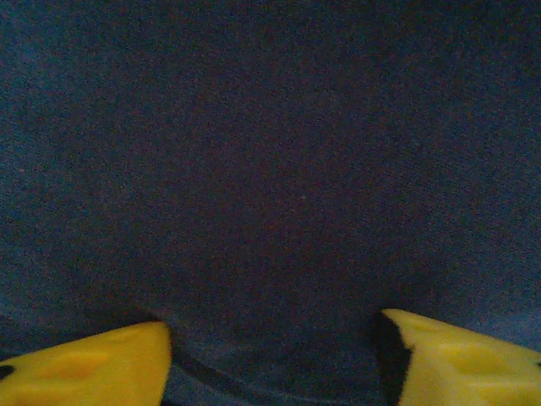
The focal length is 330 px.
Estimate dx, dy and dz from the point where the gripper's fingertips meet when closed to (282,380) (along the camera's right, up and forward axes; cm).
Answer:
(0.4, -1.9, 0.8)

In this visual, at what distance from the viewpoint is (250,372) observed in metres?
0.100

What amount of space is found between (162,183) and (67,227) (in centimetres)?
2.7

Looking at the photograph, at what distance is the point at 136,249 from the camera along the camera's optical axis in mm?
83

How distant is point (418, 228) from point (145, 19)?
0.074 metres

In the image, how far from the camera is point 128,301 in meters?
0.090

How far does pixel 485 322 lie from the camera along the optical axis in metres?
0.091

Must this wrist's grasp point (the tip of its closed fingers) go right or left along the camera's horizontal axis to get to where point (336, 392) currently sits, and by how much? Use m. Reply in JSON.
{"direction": "right", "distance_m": 0.021}

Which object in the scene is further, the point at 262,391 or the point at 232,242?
the point at 262,391

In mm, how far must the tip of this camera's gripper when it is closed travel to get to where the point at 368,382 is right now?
37

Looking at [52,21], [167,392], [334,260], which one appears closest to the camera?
[52,21]

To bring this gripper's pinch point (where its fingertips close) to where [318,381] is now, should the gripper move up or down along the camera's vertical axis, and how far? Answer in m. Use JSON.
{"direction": "down", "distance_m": 0.020}

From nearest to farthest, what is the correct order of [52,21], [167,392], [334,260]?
[52,21] < [334,260] < [167,392]

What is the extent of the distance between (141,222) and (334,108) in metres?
0.051

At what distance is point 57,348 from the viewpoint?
7.2 cm

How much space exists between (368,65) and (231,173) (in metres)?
0.036

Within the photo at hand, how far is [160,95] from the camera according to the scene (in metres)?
0.067

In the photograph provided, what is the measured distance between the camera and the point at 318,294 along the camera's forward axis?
88 millimetres

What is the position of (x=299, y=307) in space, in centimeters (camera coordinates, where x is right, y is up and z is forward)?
(0.9, -2.8, 9.0)

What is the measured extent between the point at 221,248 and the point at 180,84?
3.9 centimetres

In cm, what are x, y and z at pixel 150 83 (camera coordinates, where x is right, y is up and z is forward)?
(-2.3, 2.4, 6.6)

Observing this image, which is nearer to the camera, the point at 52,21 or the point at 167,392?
the point at 52,21

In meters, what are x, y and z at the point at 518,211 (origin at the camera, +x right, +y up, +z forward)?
(0.059, -0.002, 0.077)

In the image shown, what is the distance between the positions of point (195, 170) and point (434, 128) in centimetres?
5.2

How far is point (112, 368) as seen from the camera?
64 mm

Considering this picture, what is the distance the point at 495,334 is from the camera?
9.3 centimetres
